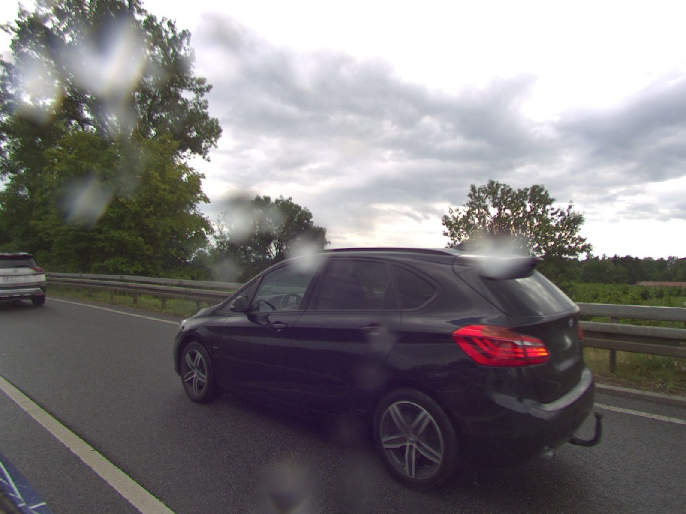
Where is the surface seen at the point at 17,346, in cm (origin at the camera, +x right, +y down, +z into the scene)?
(-580, 155, 762)

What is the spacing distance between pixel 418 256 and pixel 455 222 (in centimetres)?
2896

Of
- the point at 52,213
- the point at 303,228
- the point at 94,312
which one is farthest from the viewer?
the point at 303,228

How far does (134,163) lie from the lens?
2548cm

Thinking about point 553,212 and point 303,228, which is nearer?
point 553,212

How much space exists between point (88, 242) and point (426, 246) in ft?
81.7

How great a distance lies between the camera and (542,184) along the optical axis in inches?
1051

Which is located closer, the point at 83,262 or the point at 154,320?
the point at 154,320

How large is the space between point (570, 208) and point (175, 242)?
26.3 m

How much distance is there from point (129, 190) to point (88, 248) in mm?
5561

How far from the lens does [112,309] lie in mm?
13038

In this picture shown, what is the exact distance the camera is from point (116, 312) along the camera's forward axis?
39.6 feet

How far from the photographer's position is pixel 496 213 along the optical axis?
27676 mm

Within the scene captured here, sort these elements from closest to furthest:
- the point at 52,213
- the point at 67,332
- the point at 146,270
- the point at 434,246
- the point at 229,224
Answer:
the point at 434,246, the point at 67,332, the point at 146,270, the point at 52,213, the point at 229,224

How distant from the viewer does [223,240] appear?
4793 cm

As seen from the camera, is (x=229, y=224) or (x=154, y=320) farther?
(x=229, y=224)

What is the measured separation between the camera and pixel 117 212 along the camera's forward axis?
74.6 ft

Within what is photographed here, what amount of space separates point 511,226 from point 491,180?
5.68 meters

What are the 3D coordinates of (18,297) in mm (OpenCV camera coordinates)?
(-8783, 1050, 11556)

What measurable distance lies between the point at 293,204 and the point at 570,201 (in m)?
24.2

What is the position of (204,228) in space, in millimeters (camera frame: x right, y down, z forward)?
(-8251, -1633, 25432)

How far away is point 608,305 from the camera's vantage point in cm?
204

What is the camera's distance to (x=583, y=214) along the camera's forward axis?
26.5 meters
